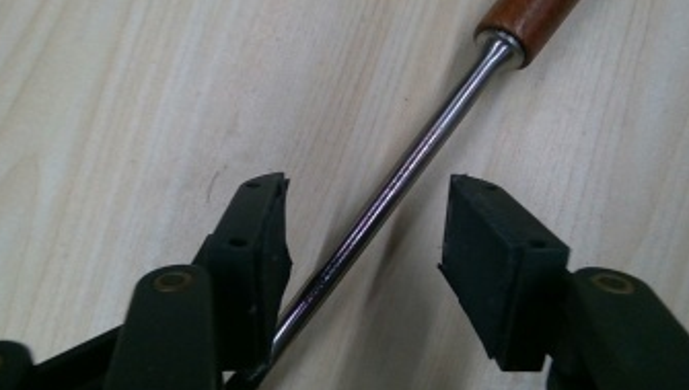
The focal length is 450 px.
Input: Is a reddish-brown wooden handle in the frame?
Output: Yes.
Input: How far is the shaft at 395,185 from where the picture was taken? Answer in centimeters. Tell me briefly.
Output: The estimated depth of the shaft at 395,185 from the camera is 12.4 cm.
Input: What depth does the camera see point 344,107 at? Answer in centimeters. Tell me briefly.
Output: Point 344,107 is at a depth of 13.3 cm.
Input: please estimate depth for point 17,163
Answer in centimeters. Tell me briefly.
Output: Measured from the camera, point 17,163 is 13.6 cm away.
